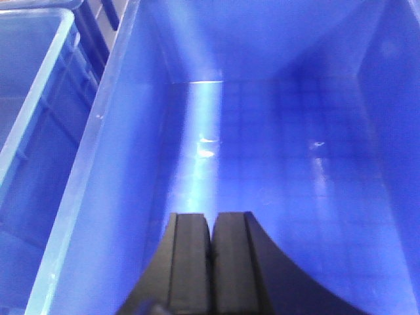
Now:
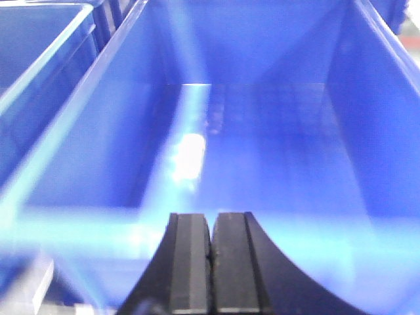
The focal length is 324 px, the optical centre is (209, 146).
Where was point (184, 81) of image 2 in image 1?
[191, 79]
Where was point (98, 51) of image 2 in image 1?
[88, 60]
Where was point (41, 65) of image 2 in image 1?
[24, 127]
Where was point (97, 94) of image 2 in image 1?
[95, 176]
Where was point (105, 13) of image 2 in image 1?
[92, 11]
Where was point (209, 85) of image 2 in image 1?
[221, 83]
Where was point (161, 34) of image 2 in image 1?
[161, 32]
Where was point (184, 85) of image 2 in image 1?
[191, 83]
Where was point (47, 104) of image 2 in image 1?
[40, 163]
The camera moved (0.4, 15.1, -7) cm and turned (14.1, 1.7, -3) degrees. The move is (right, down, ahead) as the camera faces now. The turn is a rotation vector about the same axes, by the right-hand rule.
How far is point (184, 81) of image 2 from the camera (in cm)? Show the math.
In image 1: (191, 79)
Lens distortion: small
Corrected for the turn = (191, 79) rotated by (-14.1, -1.7, 3) degrees = (183, 159)
Shift in y = 159 - 81 = 78 px
Pixels from centre = 159 - 146 = 13 px
Depth = (focal length * move down - pixels from centre * move ahead) / shift = (324 * 15.1 - 13 * (-7)) / 78 = (4892.4 - (-91)) / 78 = 4983.4 / 78 = 63.9 cm
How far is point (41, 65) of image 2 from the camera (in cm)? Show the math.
In image 1: (24, 127)
Lens distortion: small
Corrected for the turn = (24, 127) rotated by (-14.1, -1.7, 3) degrees = (8, 197)
Shift in y = 197 - 65 = 132 px
Pixels from centre = 197 - 146 = 51 px
Depth = (focal length * move down - pixels from centre * move ahead) / shift = (324 * 15.1 - 51 * (-7)) / 132 = (4892.4 - (-357)) / 132 = 5249.4 / 132 = 39.8 cm
